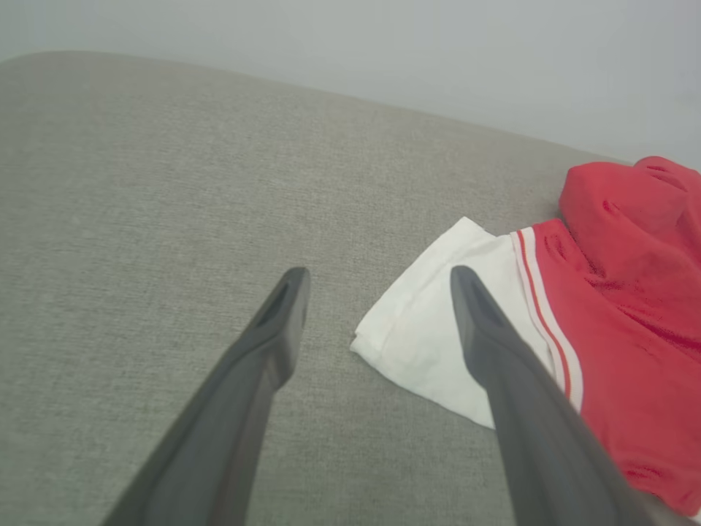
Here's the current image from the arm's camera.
In this picture, how far from the camera is the surface at 352,392? Round it. Answer: 19 cm
What distance is the surface at 78,505 from the camera at? Round it. Answer: 15 cm
Which one is less deep in the scene, the surface at 174,179 or the surface at 409,432? Answer: the surface at 409,432
What's the depth of the surface at 419,57 in this frame? Round it. Answer: 51 cm
How far is the surface at 384,405 from me, looking through this camera? Round it. Answer: 19 cm
What's the depth to the surface at 193,76? Round it. Answer: 38 cm
